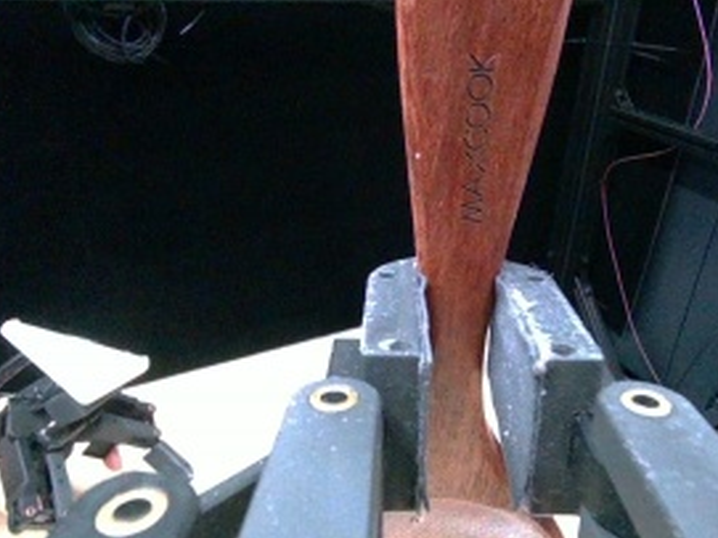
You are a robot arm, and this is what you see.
- Distance from camera: which is greater, point (311, 202) or the spoon at (480, 117)?
- point (311, 202)
- Check which of point (337, 22) and point (404, 303) is farther from the camera.
- point (337, 22)
- Estimate how far point (327, 141) lies from the spoon at (480, 117) in the physical scene.
- around 1090 mm
- the depth at point (684, 9)?
- around 1086 mm
- Point (663, 43) closer than 900 mm to the lens? Write 1 for yes and 0 for no.
- 0
- does the camera sit more than 900 mm from point (327, 141)
Write 1 for yes and 0 for no.
- 1
